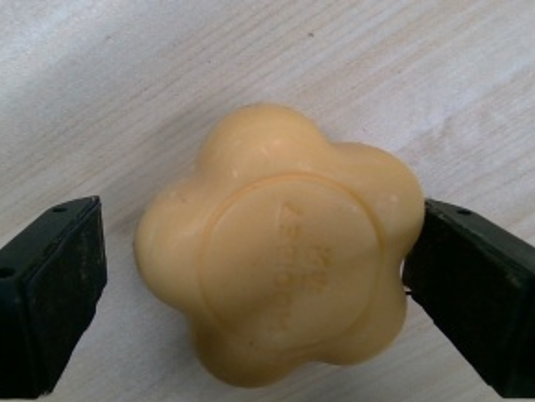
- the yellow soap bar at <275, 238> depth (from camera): 0.082 meters.
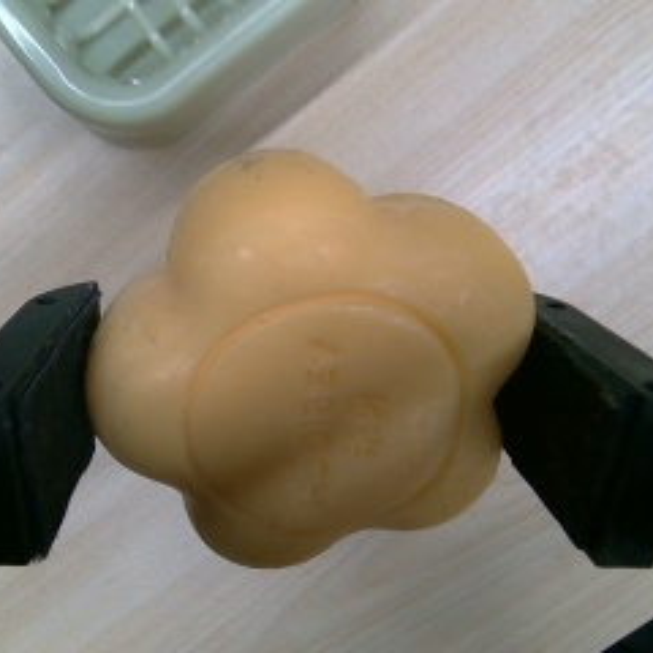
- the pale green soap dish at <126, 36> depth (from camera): 0.143 meters.
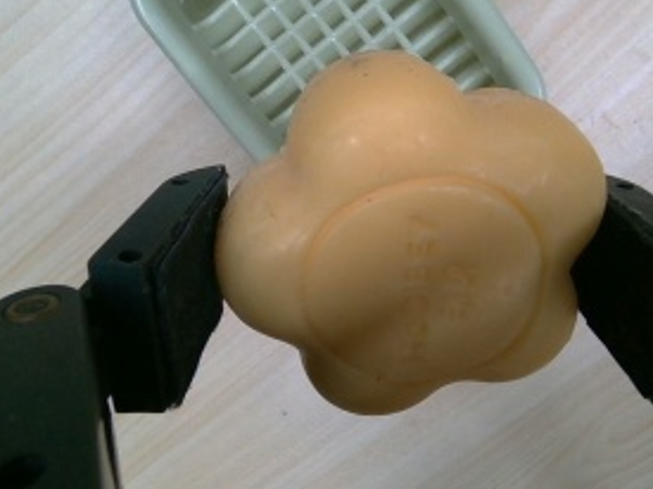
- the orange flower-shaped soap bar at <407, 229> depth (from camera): 0.075 meters.
